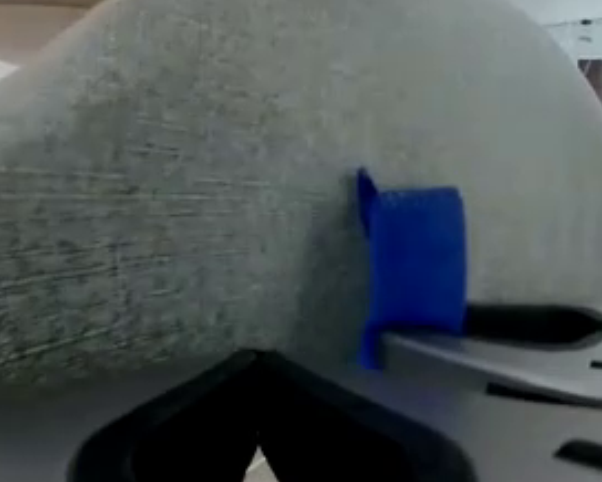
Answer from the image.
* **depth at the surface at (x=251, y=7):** 103 mm.
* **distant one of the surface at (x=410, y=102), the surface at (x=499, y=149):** The surface at (x=499, y=149).
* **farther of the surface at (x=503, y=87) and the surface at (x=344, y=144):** The surface at (x=503, y=87).
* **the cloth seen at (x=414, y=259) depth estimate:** 144 mm.
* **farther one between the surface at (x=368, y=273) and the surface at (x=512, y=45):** The surface at (x=512, y=45).
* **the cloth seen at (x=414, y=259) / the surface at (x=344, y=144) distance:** 58 mm.
